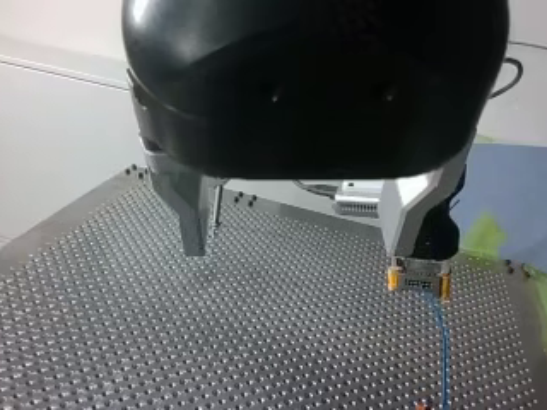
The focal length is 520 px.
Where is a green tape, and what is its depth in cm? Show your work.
Location: (484, 240)
Endpoints: (477, 255), (495, 219)
Size in the image = √((495 − 477)² + (255 − 219)²) = 40 px
True size ≈ 7.7 cm
Depth = focal length × true size / size in the image = 520 × 7.7 / 40 = 100.1 cm
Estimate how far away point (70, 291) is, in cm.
71.2
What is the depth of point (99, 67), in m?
1.713
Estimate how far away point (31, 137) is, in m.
1.800
